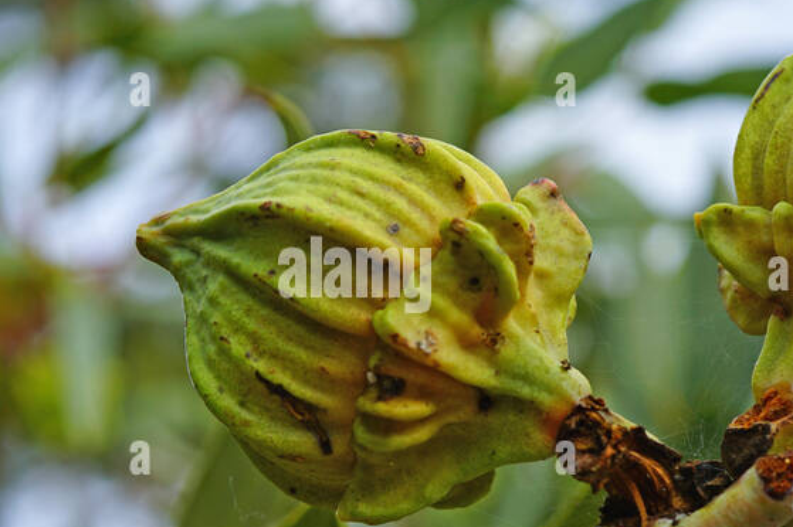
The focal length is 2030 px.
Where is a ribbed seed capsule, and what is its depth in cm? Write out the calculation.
Pixel: (378, 319)
Edge pixels: (138, 245), (588, 386)
Size in pixels = √((588 − 138)² + (386 − 245)²) = 472 px
Real size ≈ 4.1 cm
Distance = focal length × real size ÷ size in pixels = 2030 × 4.1 ÷ 472 = 17.6 cm
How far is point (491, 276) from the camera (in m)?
0.173
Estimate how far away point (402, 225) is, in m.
0.174
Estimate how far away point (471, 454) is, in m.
0.179
